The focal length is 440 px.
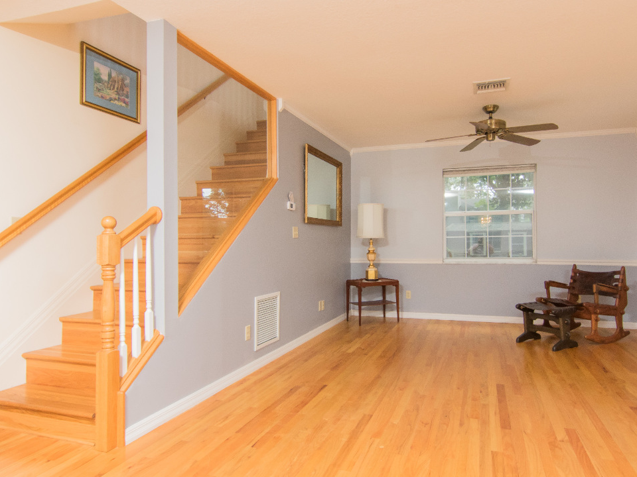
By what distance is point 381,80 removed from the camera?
3.40m

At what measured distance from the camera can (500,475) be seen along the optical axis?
5.99 feet

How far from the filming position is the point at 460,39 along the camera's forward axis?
2.69m

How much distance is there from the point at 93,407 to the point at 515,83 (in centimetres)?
361

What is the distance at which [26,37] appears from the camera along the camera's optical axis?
2.80m

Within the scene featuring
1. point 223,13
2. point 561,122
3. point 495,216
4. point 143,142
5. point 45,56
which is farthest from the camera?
point 495,216

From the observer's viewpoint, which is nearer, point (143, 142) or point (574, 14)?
point (574, 14)

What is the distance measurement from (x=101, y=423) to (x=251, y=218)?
177cm

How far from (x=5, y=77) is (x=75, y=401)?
1.91 meters

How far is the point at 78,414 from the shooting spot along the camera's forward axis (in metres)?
2.19

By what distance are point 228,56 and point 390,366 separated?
2620mm

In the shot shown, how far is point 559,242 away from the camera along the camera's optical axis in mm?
5005

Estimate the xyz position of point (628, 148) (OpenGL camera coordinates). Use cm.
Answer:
(348, 102, -474)

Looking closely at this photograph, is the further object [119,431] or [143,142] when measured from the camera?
[143,142]

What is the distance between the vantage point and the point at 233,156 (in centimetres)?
357

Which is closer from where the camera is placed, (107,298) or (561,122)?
(107,298)

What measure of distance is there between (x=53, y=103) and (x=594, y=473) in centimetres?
364

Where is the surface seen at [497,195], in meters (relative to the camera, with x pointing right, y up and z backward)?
(2.23, 0.54, -5.31)

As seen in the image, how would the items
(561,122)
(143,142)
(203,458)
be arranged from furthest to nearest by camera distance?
(561,122), (143,142), (203,458)

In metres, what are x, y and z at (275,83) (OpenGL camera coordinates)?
(-0.34, 1.25, -3.54)

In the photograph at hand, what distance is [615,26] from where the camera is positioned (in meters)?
2.48

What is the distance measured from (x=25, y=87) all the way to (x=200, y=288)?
1622mm

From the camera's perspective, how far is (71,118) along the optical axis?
10.1 feet
